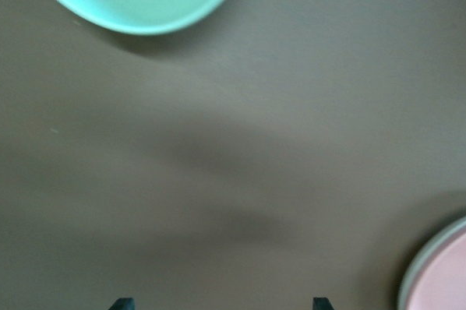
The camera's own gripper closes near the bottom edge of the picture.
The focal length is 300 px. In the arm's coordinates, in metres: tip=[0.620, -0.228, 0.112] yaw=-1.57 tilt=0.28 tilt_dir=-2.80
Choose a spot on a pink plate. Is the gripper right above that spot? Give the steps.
Pink plate: pixel (444, 299)
Going straight down, the gripper lands at: (219, 214)
Error right in the picture ~ 0.231 m
Error up in the picture ~ -0.104 m
Picture right, in the arm's axes = (cos(yaw), sin(yaw)) = (cos(-1.57), sin(-1.57)) = (0.001, -1.000)
Picture up, in the arm's axes = (-sin(yaw), cos(yaw)) = (1.000, 0.001)
Move = error right * picture right + error up * picture up = 0.231 * (0.001, -1.000) + (-0.104) * (1.000, 0.001) = (-0.104, -0.231) m
New position = tip + move = (0.620, -0.228) + (-0.104, -0.231) = (0.516, -0.459) m
Length of the move = sqrt((-0.104)**2 + (-0.231)**2) = 0.253 m
Lined up (within 0.02 m)? 0.253 >= 0.02, so no
